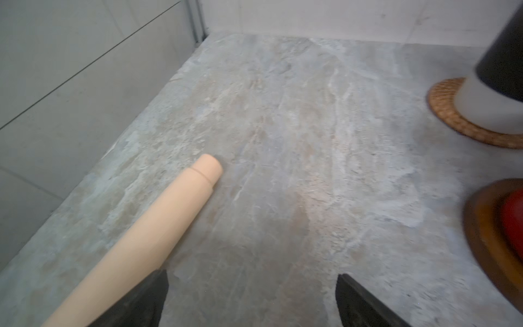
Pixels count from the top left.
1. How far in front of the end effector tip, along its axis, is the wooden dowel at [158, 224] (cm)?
Close to 4.3 cm.
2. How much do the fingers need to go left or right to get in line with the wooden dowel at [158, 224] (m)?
Roughly 0.067 m left for the wooden dowel at [158, 224].
